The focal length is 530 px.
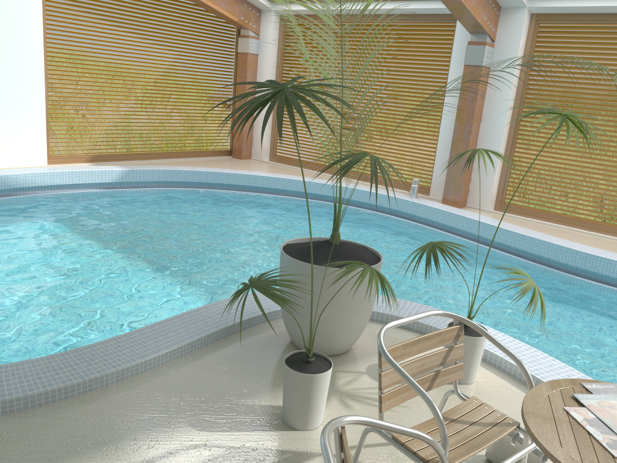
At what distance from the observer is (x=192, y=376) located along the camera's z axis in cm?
305

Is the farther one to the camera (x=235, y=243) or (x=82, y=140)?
(x=82, y=140)

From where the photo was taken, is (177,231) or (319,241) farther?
(177,231)

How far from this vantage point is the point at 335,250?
3.32 meters

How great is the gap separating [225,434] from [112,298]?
2418 mm

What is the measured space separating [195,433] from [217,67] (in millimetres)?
10014

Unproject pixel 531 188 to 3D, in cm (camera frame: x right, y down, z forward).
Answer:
(636, -123, 1521)

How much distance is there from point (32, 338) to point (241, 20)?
8.42 metres

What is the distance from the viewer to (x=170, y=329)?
3.41 metres

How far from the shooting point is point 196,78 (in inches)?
435

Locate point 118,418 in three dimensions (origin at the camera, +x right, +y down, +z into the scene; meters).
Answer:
(-0.93, 0.92, 2.62)

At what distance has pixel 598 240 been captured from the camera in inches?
288

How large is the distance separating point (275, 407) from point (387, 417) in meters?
0.60

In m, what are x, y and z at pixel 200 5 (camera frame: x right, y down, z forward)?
(-2.01, -4.24, 10.00)

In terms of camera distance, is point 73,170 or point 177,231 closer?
point 177,231

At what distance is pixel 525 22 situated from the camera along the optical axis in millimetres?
7822

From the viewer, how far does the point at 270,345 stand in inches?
138

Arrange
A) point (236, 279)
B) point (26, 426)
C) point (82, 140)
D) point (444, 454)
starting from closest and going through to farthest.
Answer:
point (444, 454) → point (26, 426) → point (236, 279) → point (82, 140)

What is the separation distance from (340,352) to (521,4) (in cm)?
655

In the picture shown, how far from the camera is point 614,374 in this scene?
163 inches

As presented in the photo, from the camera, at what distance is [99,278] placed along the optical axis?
500 centimetres

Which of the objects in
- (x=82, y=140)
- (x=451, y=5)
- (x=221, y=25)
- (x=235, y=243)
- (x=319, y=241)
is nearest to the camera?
(x=319, y=241)

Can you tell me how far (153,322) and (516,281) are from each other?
404cm
